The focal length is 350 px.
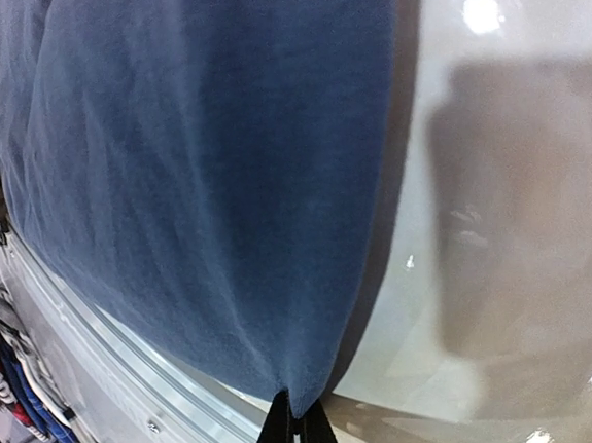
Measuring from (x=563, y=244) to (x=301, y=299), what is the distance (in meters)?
0.06

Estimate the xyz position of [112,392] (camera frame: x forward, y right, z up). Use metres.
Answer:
(0.226, -0.143, -0.133)

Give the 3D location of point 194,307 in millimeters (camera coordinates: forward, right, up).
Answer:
(105, -32, -27)

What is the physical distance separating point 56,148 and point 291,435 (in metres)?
0.15

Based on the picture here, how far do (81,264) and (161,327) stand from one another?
6.6cm

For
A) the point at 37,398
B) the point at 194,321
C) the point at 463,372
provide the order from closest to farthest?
1. the point at 463,372
2. the point at 194,321
3. the point at 37,398

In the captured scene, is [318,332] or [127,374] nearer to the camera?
[318,332]

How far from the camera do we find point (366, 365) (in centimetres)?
7.8

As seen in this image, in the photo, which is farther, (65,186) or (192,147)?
(65,186)

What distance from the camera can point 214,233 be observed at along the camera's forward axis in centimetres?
8.2

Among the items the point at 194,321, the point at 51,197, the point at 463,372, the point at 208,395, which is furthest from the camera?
the point at 51,197

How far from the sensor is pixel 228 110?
0.07 meters

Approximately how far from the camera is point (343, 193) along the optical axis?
0.07 metres

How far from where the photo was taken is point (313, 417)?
0.248ft

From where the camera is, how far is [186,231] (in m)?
0.09

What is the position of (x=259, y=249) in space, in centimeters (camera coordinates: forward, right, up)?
(7.9, -0.8, -0.6)

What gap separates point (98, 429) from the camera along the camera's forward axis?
1.327ft

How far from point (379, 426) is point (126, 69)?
0.405 feet

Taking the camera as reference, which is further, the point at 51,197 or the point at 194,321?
the point at 51,197

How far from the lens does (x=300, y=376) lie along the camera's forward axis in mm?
85

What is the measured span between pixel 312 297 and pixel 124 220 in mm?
76

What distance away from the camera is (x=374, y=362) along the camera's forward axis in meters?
0.08

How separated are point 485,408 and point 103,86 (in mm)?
140
